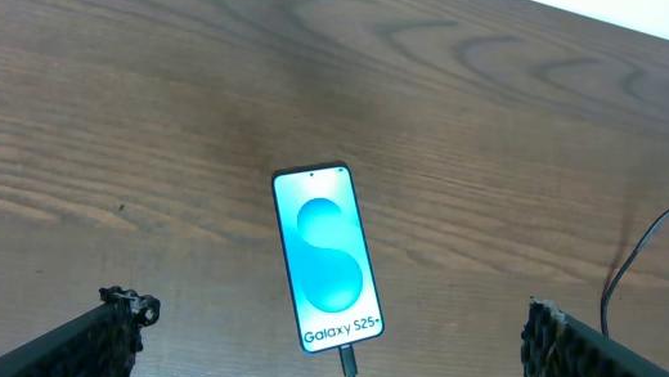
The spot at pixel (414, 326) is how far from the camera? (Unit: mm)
388 mm
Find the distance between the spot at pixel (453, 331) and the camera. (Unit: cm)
39.6 cm
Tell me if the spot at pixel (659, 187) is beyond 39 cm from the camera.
yes
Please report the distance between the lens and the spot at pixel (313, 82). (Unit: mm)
426 mm
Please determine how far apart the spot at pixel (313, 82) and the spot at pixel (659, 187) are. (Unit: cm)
44.0 cm
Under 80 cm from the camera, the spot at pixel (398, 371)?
yes
